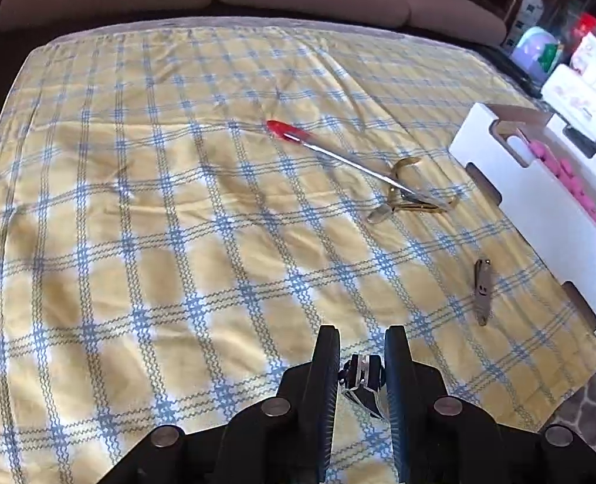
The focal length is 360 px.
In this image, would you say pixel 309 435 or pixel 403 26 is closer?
pixel 309 435

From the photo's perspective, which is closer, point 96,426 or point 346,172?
point 96,426

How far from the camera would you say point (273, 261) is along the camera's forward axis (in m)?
0.20

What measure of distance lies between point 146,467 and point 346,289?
0.15 metres

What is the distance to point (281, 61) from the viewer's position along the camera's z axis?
0.36 metres

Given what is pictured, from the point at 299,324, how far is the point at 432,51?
546mm

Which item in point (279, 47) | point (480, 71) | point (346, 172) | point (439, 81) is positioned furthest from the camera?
point (480, 71)

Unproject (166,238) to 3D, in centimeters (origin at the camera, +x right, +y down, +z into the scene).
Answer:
(-7.5, -0.2, 19.7)

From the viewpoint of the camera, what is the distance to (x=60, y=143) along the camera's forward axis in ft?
0.72

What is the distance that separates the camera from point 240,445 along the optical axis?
0.217 feet

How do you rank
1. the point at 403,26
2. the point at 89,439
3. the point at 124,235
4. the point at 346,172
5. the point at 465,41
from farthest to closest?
the point at 465,41
the point at 403,26
the point at 346,172
the point at 124,235
the point at 89,439

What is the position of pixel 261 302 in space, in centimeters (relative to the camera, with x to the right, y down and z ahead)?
(-1.9, 3.1, 18.4)

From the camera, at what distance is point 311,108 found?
306 mm

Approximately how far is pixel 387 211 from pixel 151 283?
157mm

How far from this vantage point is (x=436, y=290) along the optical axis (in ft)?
0.69

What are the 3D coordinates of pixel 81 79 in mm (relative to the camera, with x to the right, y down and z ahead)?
(-213, -151, 276)

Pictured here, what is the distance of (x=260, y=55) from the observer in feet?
1.18

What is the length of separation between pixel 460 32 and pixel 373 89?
111.7 centimetres

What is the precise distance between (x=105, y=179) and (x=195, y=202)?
6.6 cm

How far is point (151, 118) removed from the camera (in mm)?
257

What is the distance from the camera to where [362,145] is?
28.9cm

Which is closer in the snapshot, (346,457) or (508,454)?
(508,454)

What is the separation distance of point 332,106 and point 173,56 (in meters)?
0.18
